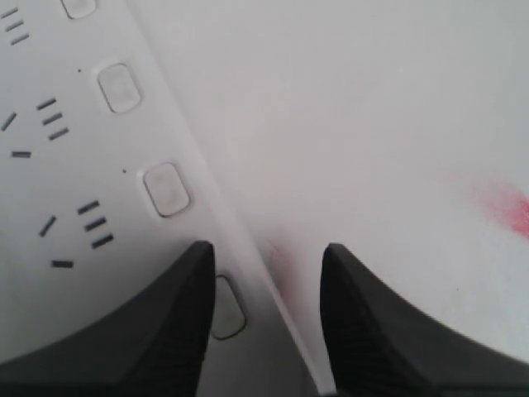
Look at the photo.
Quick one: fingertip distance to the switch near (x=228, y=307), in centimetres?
Roughly 1.3 cm.

